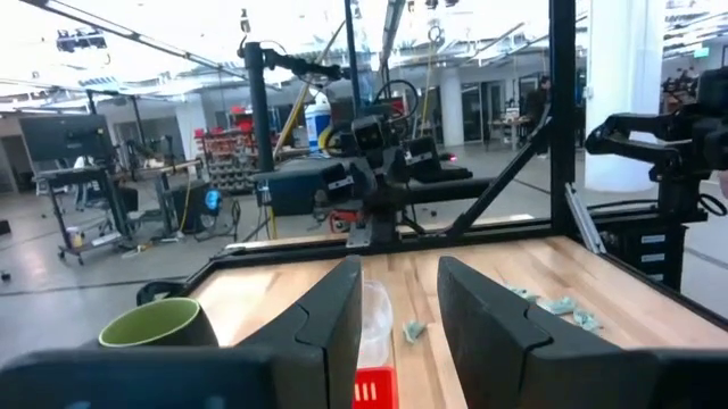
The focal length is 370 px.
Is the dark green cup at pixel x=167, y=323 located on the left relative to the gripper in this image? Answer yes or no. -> yes
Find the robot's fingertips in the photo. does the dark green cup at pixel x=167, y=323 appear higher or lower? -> The dark green cup at pixel x=167, y=323 is lower in the photo.
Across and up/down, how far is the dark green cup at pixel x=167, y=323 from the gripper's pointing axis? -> The gripper should go 203 millimeters left and 169 millimeters down.
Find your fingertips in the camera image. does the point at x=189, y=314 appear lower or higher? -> In the camera image, the point at x=189, y=314 appears lower than the fingertips.
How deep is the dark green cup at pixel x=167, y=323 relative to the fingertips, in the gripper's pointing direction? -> 196 millimeters in the pointing direction.
